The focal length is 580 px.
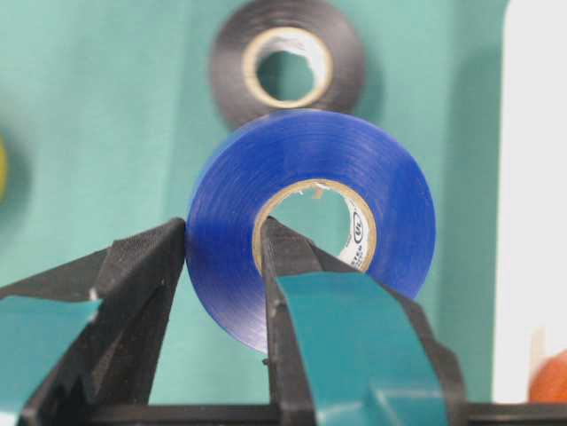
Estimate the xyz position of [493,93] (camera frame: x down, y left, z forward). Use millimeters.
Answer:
(-61, -103, 275)

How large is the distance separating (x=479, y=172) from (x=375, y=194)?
0.135 m

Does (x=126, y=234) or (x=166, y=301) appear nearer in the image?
(x=166, y=301)

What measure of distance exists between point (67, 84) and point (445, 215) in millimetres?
184

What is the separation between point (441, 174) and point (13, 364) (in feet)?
0.740

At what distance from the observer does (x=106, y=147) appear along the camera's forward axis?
26.1cm

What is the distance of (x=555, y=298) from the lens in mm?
264

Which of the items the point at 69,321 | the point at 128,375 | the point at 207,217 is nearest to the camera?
the point at 69,321

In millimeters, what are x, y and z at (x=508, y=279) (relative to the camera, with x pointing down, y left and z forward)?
(26, -104, 260)

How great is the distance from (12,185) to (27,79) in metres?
0.050

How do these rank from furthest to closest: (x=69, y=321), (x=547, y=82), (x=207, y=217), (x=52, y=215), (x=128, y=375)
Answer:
(x=547, y=82) > (x=52, y=215) > (x=207, y=217) > (x=128, y=375) > (x=69, y=321)

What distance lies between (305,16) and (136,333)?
0.179 meters

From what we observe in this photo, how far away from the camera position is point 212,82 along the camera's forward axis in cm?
24.9

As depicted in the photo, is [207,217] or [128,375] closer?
[128,375]

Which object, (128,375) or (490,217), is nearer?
(128,375)

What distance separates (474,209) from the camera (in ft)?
0.877

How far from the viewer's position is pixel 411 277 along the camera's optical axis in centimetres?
10.7

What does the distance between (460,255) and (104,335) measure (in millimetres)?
203

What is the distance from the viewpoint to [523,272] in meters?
0.263

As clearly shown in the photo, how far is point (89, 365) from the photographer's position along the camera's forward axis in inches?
3.46

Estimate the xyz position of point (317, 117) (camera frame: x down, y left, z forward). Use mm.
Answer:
(-27, -10, 153)

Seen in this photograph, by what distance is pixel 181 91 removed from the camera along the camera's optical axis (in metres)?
0.267

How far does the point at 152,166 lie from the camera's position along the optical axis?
26.1cm
